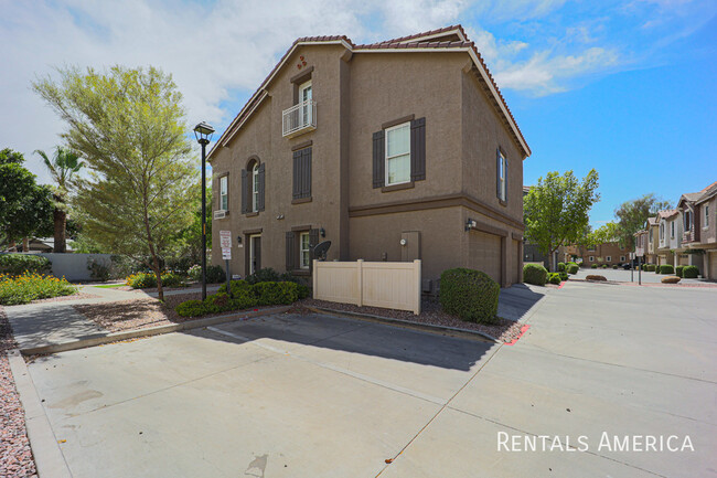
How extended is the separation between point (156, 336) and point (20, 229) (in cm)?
2462

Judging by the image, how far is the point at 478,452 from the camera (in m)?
2.79

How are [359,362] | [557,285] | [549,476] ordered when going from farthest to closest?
1. [557,285]
2. [359,362]
3. [549,476]

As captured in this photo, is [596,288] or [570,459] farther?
[596,288]

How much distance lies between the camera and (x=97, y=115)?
8.65 m

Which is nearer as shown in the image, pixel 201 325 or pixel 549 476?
pixel 549 476

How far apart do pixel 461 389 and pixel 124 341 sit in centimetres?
667

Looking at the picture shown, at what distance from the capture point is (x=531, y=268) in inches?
707

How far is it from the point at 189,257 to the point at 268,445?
63.8 feet

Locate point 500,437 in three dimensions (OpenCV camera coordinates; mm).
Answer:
(1417, 1986, 3018)

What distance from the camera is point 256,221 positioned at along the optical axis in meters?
14.6

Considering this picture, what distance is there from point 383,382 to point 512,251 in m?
14.1

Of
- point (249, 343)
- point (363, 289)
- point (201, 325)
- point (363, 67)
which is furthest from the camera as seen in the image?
point (363, 67)

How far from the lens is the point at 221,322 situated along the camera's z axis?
309 inches

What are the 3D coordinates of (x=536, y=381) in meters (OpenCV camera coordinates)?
(2.61, 2.09, 4.42)

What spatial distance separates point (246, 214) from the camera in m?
15.1

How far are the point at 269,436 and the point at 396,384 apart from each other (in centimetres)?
187

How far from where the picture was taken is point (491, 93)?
11.3 meters

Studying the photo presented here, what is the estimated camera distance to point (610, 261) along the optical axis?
64.8 metres

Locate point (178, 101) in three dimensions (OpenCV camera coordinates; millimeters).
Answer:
(-5841, -4466, 9773)

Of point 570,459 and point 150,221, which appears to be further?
point 150,221

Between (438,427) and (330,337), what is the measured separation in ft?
12.4

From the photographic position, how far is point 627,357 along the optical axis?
5520mm
